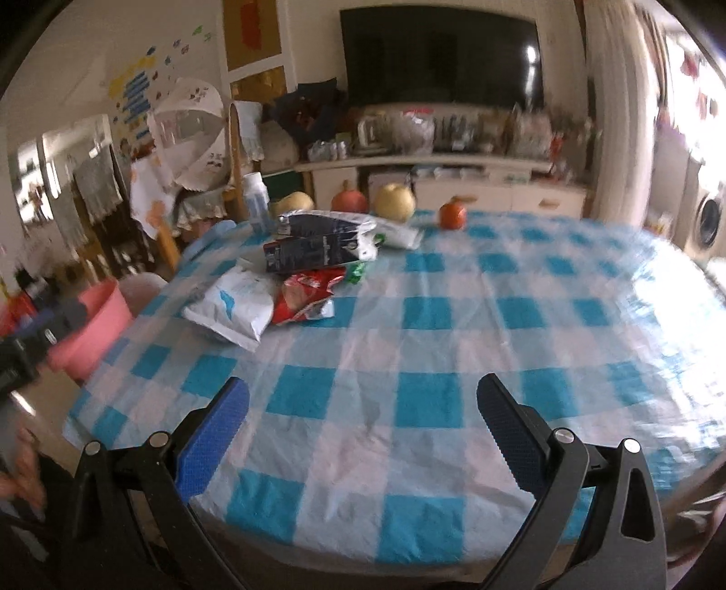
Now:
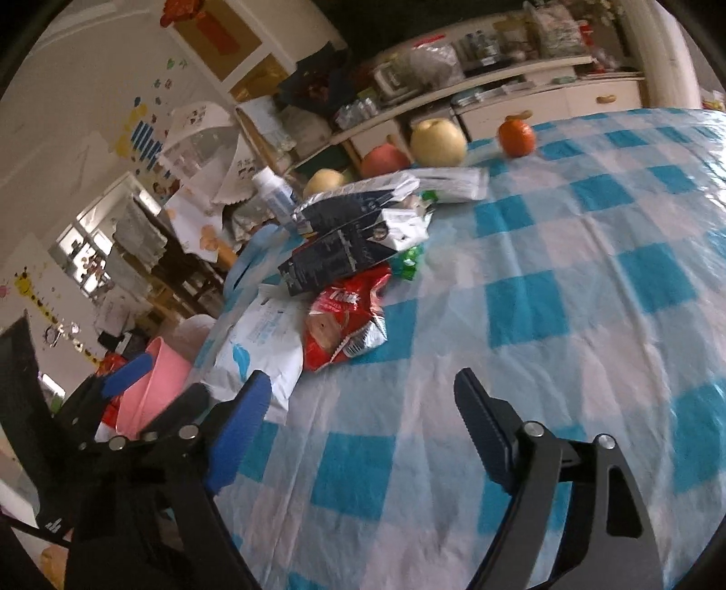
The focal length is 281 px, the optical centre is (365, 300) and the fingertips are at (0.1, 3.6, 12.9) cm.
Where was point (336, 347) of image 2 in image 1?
[300, 310]
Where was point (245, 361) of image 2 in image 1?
[230, 303]
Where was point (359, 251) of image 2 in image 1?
[333, 253]
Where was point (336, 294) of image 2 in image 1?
[303, 278]
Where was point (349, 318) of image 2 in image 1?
[314, 292]
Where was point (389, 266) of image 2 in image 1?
[346, 271]
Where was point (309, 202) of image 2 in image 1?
[294, 213]
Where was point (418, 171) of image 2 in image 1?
[375, 218]
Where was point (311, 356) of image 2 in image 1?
[278, 313]
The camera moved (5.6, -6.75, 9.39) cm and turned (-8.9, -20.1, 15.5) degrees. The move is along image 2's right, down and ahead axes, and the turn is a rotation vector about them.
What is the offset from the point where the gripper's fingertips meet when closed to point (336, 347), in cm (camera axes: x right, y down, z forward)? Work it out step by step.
Same point in image 1: (300, 310)
Lens distortion: small
With the camera's turn undone = (300, 310) rotated by (8.9, 20.1, -15.5) degrees = (398, 270)
Disparity in y = 270 − 347 = -77 px
Pixels from centre = 270 − 300 = -30 px
Depth = (focal length × move down − pixels from centre × move ahead) / disparity = (281 × (-6.75) − (-30) × 9.39) / (-77) = (-1896.75 − (-281.7)) / (-77) = -1615.05 / (-77) = 21.0 cm
Right of the camera = (x − centre x) × depth / focal length = (336 − 365) × 21.0 / 281 = -2.2 cm
Down from the camera = (y − centre y) × depth / focal length = (347 − 300) × 21.0 / 281 = 3.5 cm
From the fingertips = (right, down, depth) − fingertips = (-2.2, 3.5, 21.0) − (0.1, 3.6, 12.9) = (-2.3, -0.1, 8.1) cm
Between the fingers? no
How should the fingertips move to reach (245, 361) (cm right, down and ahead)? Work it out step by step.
Same point in image 1: (230, 303)
Lens distortion: small
With the camera's turn undone = (230, 303) rotated by (8.9, 20.1, -15.5) degrees = (336, 281)
Disparity in x = 336 − 245 = 91 px
Pixels from centre = 336 − 365 = -29 px
Depth = (focal length × move right − pixels from centre × move ahead) / disparity = (281 × 5.6 − (-29) × 9.39) / 91 = (1573.6 − (-272.31)) / 91 = 1845.91 / 91 = 20.3 cm
Right of the camera ≈ -9.4 cm
Down from the camera ≈ 4.8 cm
From the fingertips = (right, down, depth) − fingertips = (-9.4, 4.8, 20.3) − (0.1, 3.6, 12.9) = (-9.5, 1.2, 7.4) cm
Between the fingers? no
